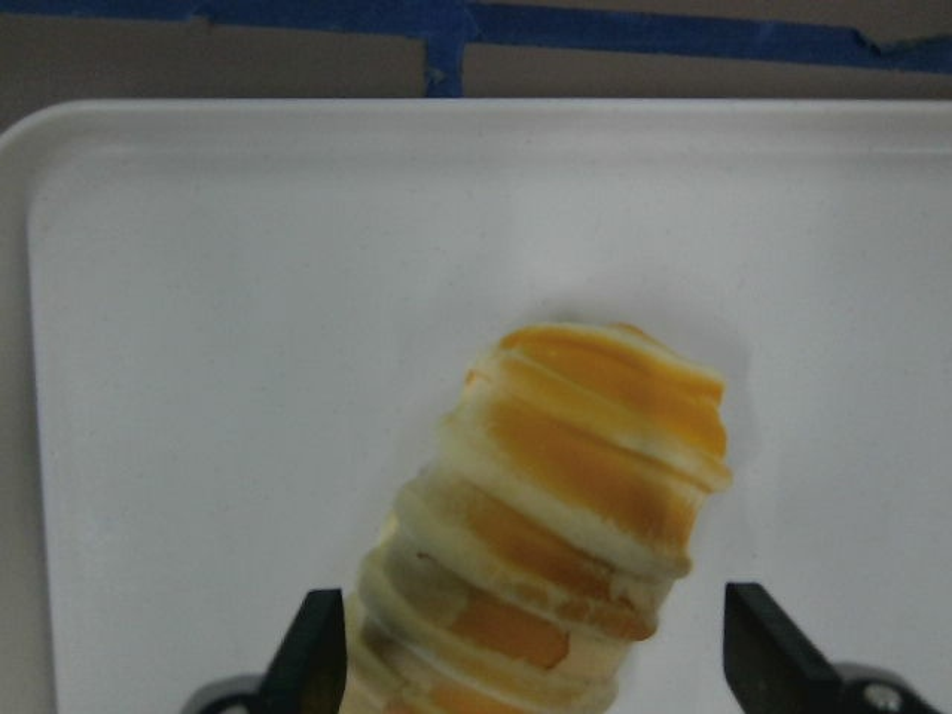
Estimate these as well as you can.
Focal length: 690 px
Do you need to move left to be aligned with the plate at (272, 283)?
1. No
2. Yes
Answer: 2.
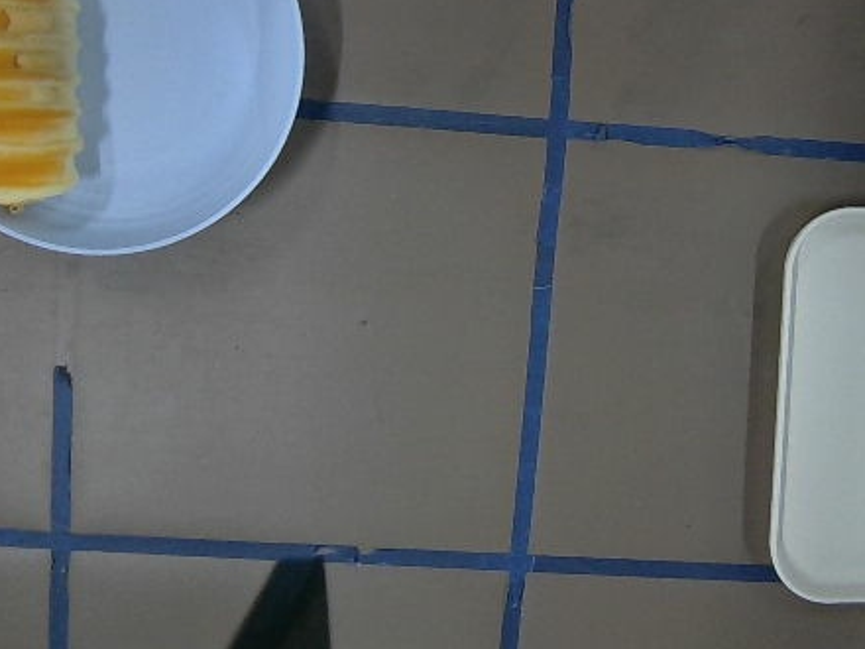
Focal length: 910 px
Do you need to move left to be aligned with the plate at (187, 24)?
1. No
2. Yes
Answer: 2.
